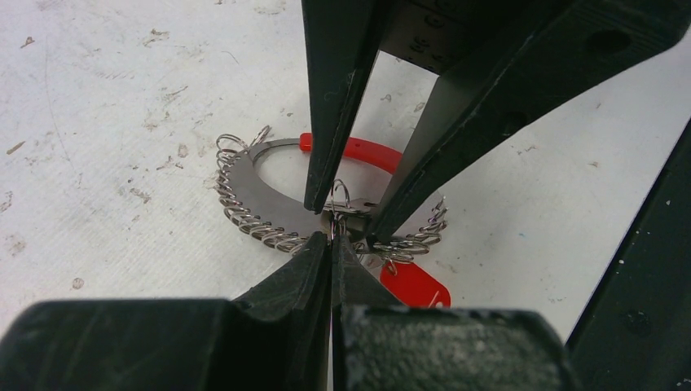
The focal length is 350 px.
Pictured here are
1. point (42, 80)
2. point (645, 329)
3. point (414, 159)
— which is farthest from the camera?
point (42, 80)

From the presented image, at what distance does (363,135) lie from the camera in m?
0.243

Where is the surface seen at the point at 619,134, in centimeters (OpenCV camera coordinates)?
(19.7, -4.6, 24.8)

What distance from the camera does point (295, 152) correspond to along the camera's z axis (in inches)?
9.35

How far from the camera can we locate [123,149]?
9.30 inches

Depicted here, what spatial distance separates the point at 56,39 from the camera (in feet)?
0.878

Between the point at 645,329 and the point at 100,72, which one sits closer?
the point at 645,329

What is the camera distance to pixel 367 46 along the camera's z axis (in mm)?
98

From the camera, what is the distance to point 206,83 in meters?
0.256

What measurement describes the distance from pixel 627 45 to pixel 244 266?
0.642 ft

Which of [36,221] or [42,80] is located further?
[42,80]

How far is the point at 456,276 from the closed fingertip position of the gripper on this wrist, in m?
0.100

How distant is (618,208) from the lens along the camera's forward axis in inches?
8.99

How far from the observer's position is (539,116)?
9.6 cm

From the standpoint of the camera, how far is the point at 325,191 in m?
0.143

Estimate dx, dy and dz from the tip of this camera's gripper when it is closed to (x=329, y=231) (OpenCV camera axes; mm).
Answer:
(-2, -2, 20)

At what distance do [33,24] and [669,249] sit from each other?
0.480 metres

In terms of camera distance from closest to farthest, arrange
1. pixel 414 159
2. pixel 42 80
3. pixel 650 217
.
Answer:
pixel 414 159, pixel 650 217, pixel 42 80

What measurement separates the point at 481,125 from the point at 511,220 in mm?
142

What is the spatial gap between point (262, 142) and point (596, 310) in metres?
0.232

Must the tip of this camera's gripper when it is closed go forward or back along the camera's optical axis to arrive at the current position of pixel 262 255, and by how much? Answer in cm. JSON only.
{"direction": "forward", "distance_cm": 6.4}

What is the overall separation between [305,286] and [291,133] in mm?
170

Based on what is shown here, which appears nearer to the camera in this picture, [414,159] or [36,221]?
[414,159]

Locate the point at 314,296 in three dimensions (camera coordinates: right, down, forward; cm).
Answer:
(-0.7, 2.5, 9.0)

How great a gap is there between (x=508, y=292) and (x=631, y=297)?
0.246ft

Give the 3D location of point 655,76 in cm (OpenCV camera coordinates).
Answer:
(23.9, -9.5, 26.7)

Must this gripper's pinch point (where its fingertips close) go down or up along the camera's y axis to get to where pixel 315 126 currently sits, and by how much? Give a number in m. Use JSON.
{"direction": "up", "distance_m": 0.042}
